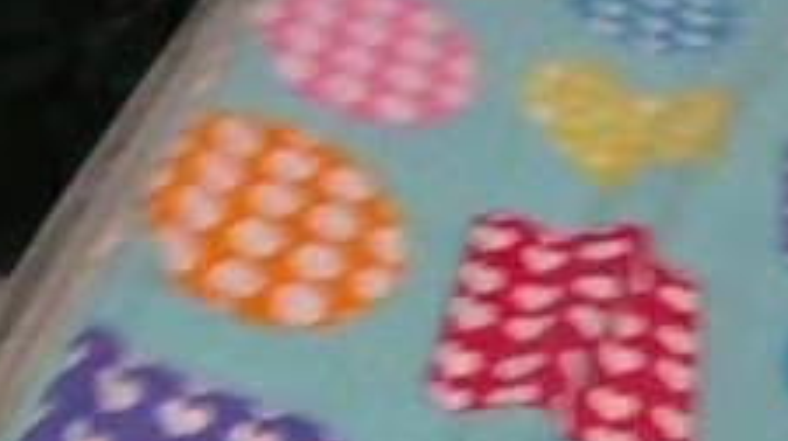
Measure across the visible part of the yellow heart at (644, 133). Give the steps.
Actual span ≈ 11.1 cm
Opposite edges: (527, 107), (715, 150)
Span in the image = √((715 - 527)² + (150 - 107)²) = 193 px
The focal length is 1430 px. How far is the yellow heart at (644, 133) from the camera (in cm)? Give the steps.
Distance from the camera = focal length × actual span / span in the image = 1430 × 11.1 / 193 = 82.2 cm
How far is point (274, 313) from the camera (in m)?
0.606
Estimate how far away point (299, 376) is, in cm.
58.3
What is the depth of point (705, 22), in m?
0.901
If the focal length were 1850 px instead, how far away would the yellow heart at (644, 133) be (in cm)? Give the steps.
Distance from the camera = focal length × actual span / span in the image = 1850 × 11.1 / 193 = 106.4 cm
